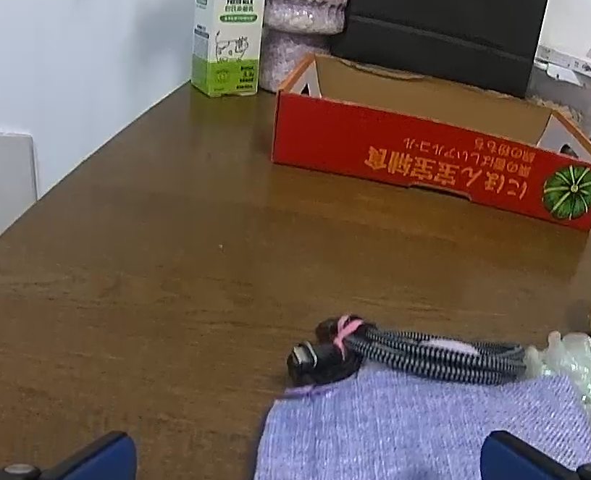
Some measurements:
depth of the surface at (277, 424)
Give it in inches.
8.3
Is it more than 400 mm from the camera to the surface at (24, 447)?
no
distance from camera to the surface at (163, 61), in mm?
856
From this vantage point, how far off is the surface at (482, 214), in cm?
47.8
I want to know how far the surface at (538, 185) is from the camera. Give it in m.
0.472
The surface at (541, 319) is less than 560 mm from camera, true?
yes
